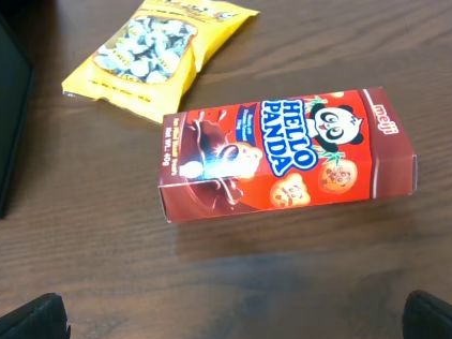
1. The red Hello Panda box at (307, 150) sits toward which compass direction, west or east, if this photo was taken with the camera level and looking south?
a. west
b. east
a. west
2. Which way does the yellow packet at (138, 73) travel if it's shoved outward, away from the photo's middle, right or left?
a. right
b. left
b. left
